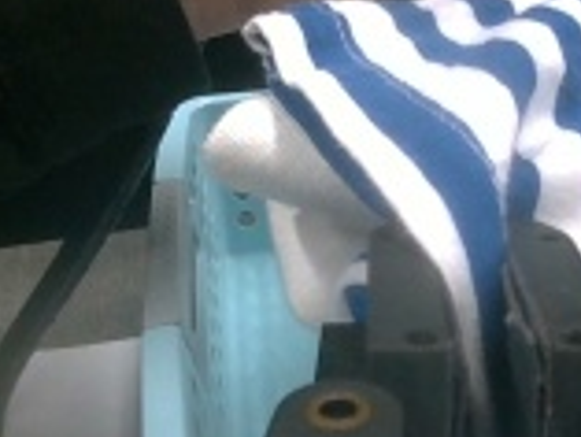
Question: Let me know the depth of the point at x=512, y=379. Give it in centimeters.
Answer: 8.5cm

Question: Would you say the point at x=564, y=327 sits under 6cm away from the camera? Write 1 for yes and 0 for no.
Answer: 0

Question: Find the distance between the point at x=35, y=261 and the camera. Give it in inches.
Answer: 63.2in

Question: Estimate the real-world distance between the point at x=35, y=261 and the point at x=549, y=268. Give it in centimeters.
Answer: 160.1cm

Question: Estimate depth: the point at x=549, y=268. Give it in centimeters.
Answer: 8.8cm

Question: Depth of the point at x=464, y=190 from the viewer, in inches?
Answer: 4.0in

